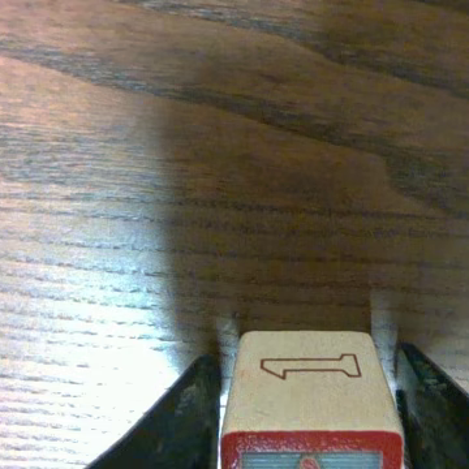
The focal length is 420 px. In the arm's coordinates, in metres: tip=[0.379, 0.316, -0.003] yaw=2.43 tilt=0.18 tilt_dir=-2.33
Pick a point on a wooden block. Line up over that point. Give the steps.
Wooden block: pixel (306, 392)
Going straight down, the gripper lands at: (294, 387)
Gap right in the image ≈ 0.002 m
Gap up in the image ≈ 0.010 m
Image right, in the arm's axes = (cos(yaw), sin(yaw)) = (cos(2.43), sin(2.43)) = (-0.757, 0.653)
Image up, in the arm's axes = (-sin(yaw), cos(yaw)) = (-0.653, -0.757)
Move = gap right · image right + gap up · image up = 0.002 · (-0.757, 0.653) + 0.010 · (-0.653, -0.757) = (-0.008, -0.006) m
Target = tip + move = (0.379, 0.316) + (-0.008, -0.006) = (0.371, 0.310) m
Length of the move = √((-0.008)² + (-0.006)²) = 0.010 m
Lined up before moving (within 0.02 m)? 0.010 < 0.02, so yes
